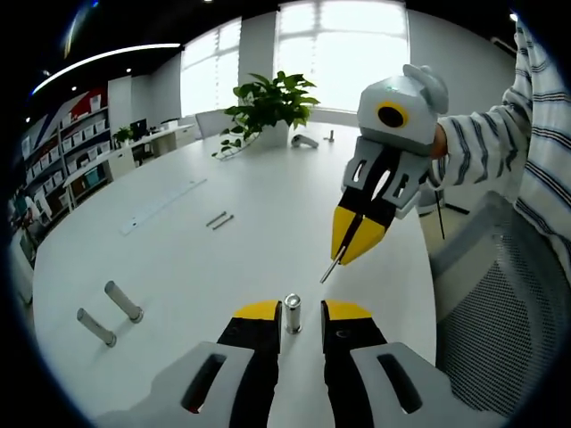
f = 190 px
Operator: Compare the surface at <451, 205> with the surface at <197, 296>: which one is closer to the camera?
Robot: The surface at <197, 296>.
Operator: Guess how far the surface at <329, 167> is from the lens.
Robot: 0.598 meters.
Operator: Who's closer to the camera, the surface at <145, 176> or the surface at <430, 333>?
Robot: The surface at <430, 333>.
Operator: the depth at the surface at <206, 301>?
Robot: 0.199 meters.
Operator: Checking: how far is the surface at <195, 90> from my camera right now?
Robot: 2.695 meters.
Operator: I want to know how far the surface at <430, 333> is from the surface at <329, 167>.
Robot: 0.541 meters.
